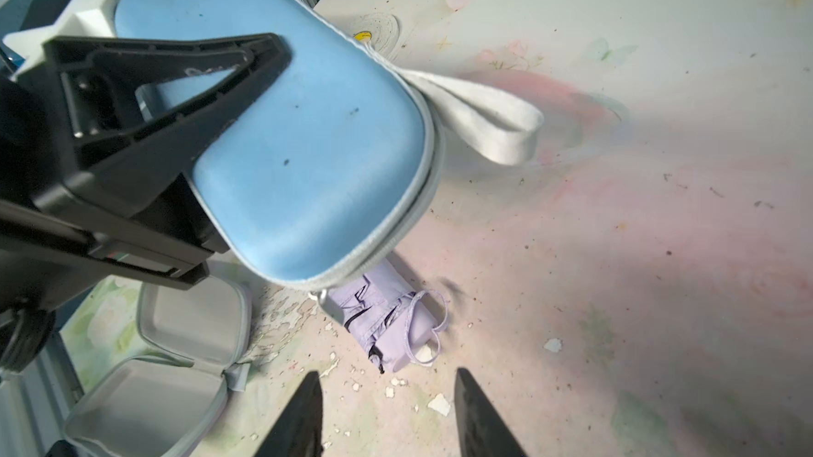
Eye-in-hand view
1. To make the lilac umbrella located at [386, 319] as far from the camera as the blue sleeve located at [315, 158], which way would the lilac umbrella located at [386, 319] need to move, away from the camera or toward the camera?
toward the camera
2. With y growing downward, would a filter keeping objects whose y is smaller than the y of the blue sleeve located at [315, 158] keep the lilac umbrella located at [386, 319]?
no
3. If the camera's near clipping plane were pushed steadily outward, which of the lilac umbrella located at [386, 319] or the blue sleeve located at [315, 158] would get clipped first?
the blue sleeve
